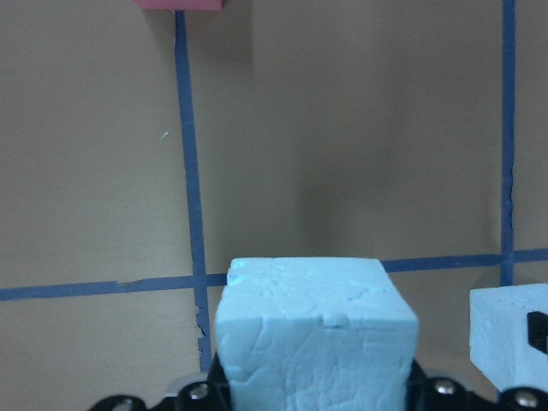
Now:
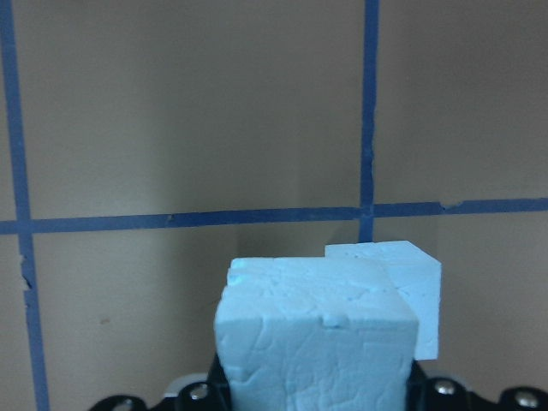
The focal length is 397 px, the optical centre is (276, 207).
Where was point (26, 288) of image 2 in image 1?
[200, 336]
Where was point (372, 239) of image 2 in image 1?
[512, 283]
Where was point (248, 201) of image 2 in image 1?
[399, 252]
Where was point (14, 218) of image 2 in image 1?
[192, 274]
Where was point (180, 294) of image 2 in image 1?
hidden
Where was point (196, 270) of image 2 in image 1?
hidden
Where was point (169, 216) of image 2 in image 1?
hidden
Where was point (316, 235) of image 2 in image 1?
[460, 281]
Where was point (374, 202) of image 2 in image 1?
[514, 249]
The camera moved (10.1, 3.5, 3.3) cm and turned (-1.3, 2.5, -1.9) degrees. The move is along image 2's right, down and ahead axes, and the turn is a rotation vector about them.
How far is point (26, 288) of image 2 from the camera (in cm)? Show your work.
In image 1: (200, 336)
Lens distortion: small
With the camera's turn undone = (200, 336) rotated by (1.3, -2.5, 1.9) degrees = (178, 324)
Shift in x = 178 - 26 = 152 px
Pixels from centre = 178 - 276 = -98 px
Depth = (focal length * move right - pixels from centre * move ahead) / shift = (397 * 10.1 - (-98) * 3.3) / 152 = (4009.7 - (-323.4)) / 152 = 4333.1 / 152 = 28.5 cm
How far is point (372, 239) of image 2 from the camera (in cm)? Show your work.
In image 1: (512, 283)
Lens distortion: small
With the camera's turn undone = (512, 283) rotated by (1.3, -2.5, 1.9) degrees = (486, 279)
Shift in x = 486 - 372 = 114 px
Pixels from centre = 486 - 276 = 210 px
Depth = (focal length * move right - pixels from centre * move ahead) / shift = (397 * 10.1 - 210 * 3.3) / 114 = (4009.7 - 693) / 114 = 3316.7 / 114 = 29.1 cm
